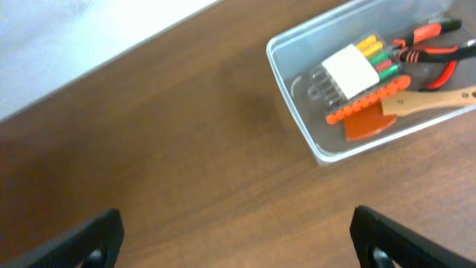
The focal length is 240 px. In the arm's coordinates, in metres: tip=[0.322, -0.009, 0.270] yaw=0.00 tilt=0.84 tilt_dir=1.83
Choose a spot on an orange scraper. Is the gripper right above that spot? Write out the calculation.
Orange scraper: pixel (375, 118)
Where the gripper would land: (289, 223)
Gap right in the image ≈ 0.134 m
Gap up in the image ≈ 0.144 m
Image right, in the arm's axes = (cos(yaw), sin(yaw)) = (cos(0.00), sin(0.00)) = (1.000, 0.000)
Image up, in the arm's axes = (-sin(yaw), cos(yaw)) = (0.000, 1.000)
Move = gap right · image right + gap up · image up = 0.134 · (1.000, 0.000) + 0.144 · (0.000, 1.000) = (0.134, 0.144) m
New position = tip + move = (0.322, -0.009) + (0.134, 0.144) = (0.456, 0.135) m
Distance to move = √(0.134² + 0.144²) = 0.197 m
Lined up (within 0.02 m)? 0.197 ≥ 0.02, so no
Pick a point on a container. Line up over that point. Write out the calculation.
Container: pixel (298, 49)
Where the gripper would land: (289, 223)
Gap right in the image ≈ 0.033 m
Gap up in the image ≈ 0.242 m
Image right, in the arm's axes = (cos(yaw), sin(yaw)) = (cos(0.00), sin(0.00)) = (1.000, 0.000)
Image up, in the arm's axes = (-sin(yaw), cos(yaw)) = (0.000, 1.000)
Move = gap right · image right + gap up · image up = 0.033 · (1.000, 0.000) + 0.242 · (0.000, 1.000) = (0.033, 0.242) m
New position = tip + move = (0.322, -0.009) + (0.033, 0.242) = (0.355, 0.233) m
Distance to move = √(0.033² + 0.242²) = 0.244 m
Already lined up (within 0.02 m)? 0.244 ≥ 0.02, so no
